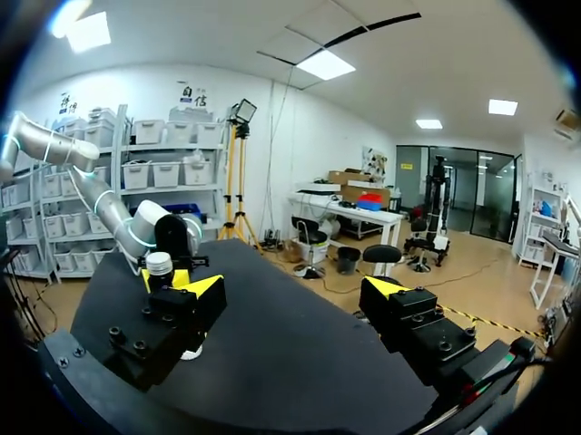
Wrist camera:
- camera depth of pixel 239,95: 2.155 m
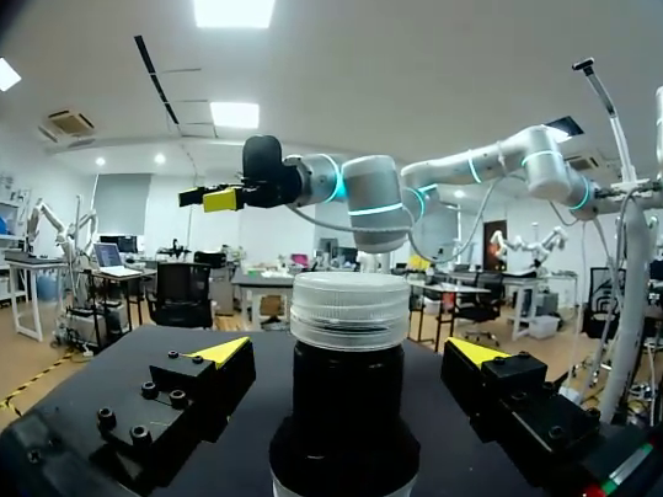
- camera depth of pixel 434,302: 3.507 m
